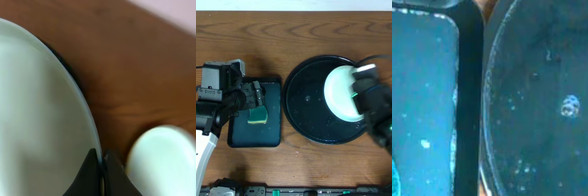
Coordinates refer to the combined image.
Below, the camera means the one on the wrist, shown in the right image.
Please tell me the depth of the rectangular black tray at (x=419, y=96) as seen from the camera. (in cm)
~30.4 cm
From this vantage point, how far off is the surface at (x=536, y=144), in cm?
~33.8 cm
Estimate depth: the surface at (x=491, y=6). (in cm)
~33.7 cm
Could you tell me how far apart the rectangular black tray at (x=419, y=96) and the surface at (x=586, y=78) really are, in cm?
~15.3 cm
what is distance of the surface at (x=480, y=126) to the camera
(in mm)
~295 mm
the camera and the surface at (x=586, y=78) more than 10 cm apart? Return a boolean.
True
